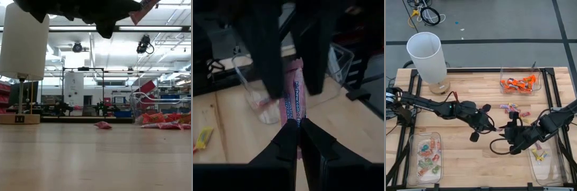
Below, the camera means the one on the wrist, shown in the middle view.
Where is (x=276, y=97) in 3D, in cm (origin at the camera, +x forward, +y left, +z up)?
(10.9, 0.8, -0.2)

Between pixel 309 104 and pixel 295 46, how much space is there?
0.934 ft

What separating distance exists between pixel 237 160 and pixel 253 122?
0.095 m

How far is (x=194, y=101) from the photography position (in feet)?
1.452

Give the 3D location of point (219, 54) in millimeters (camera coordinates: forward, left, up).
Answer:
(2266, 926, 546)

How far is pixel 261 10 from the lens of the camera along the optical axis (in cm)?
9.9

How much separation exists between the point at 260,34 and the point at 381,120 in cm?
37.0

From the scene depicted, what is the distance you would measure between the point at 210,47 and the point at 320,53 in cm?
37.1

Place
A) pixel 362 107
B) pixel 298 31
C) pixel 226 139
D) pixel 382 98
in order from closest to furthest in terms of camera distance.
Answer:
pixel 298 31, pixel 226 139, pixel 362 107, pixel 382 98

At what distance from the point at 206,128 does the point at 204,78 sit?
147 millimetres

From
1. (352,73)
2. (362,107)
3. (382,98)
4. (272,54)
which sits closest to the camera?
(272,54)

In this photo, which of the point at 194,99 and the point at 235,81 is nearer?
the point at 194,99

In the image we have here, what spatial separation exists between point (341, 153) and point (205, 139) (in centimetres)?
33.9

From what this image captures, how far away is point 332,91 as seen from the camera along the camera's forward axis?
0.466m

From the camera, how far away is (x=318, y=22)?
0.402 feet

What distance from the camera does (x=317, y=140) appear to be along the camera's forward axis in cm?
7.4

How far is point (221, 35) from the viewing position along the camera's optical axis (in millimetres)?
2854

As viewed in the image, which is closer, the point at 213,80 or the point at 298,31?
the point at 298,31

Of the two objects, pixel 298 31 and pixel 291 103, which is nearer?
pixel 291 103

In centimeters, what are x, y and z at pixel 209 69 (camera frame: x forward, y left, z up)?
(45.6, 21.5, 7.1)

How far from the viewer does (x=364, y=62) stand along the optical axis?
0.648 metres

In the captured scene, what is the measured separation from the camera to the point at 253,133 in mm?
359

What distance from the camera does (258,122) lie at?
385 millimetres
